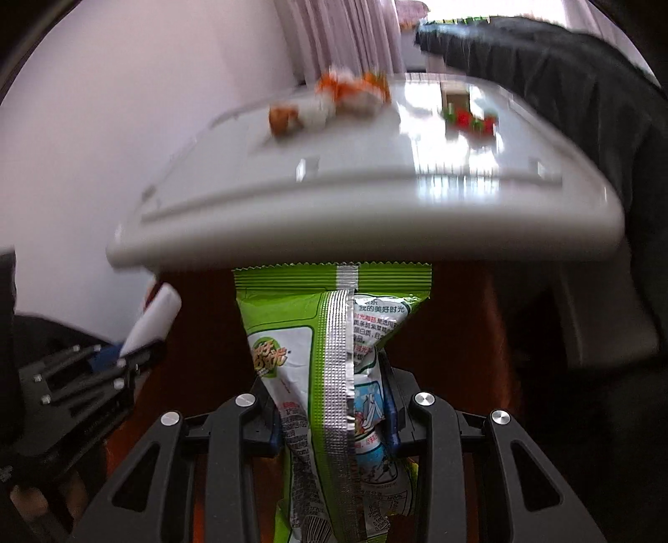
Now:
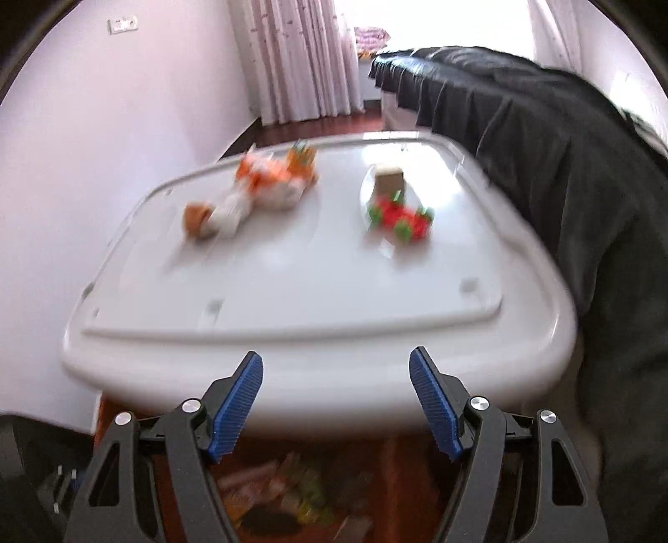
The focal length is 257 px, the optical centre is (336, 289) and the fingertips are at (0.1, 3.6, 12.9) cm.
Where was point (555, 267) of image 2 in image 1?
[597, 169]
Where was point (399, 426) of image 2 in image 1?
[505, 246]
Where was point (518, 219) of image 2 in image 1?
[563, 137]
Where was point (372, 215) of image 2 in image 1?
[447, 116]
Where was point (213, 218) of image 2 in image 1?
[302, 113]
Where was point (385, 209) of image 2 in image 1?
[458, 112]
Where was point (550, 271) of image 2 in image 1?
[594, 170]
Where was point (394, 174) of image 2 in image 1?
[461, 94]
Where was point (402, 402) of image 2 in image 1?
[506, 218]
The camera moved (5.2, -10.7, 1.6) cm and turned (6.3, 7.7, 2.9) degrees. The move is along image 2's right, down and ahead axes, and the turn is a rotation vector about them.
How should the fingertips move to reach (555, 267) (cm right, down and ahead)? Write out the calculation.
Same point in image 1: (597, 169)
Lens distortion: too large to triangulate
Depth by eye ~ 18.5 cm
Right of the camera ~ 21.7 cm
Down from the camera ~ -2.2 cm
From the fingertips = (right, down, depth) - fingertips = (21.7, -2.2, 18.5) - (0.1, 3.6, 12.9) = (21.6, -5.8, 5.6) cm
Between the fingers? no
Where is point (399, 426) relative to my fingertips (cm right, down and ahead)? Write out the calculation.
Same point in image 1: (505, 246)
Lens distortion: too large to triangulate
Depth by eye ~ 14.5 cm
Right of the camera ~ 4.1 cm
Down from the camera ~ 8.8 cm
From the fingertips = (right, down, depth) - fingertips = (4.1, 8.8, 14.5) - (0.1, 3.6, 12.9) = (4.0, 5.2, 1.6) cm
Between the fingers? no
